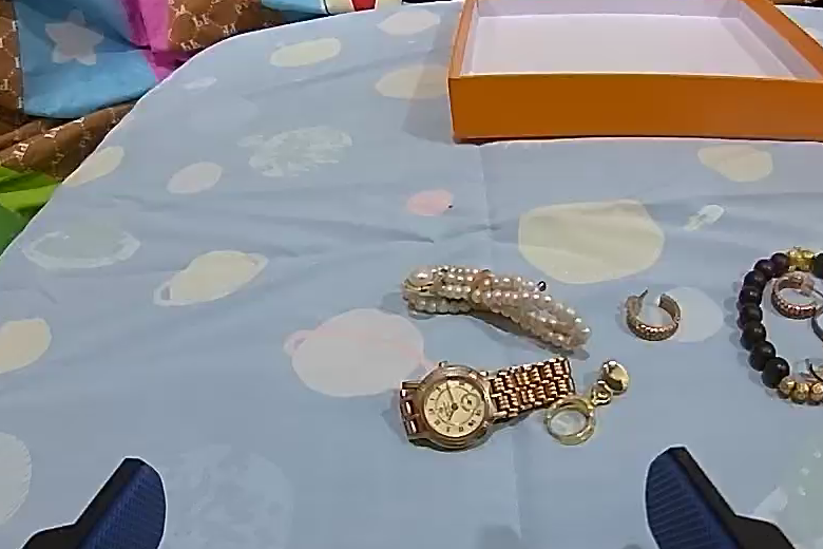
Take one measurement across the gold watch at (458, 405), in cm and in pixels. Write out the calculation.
Real size ~ 4.4 cm
Edge pixels: (399, 408), (556, 401)
Size in the image = sqrt((556 - 399)**2 + (408 - 401)**2) = 157 px
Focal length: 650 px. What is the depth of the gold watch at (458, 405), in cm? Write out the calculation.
Depth = focal length * real size / size in the image = 650 * 4.4 / 157 = 18.2 cm
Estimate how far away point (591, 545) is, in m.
0.14
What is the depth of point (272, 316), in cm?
22.6
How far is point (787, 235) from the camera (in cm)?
21.6
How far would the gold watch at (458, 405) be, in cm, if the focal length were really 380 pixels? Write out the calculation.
Depth = focal length * real size / size in the image = 380 * 4.4 / 157 = 10.6 cm
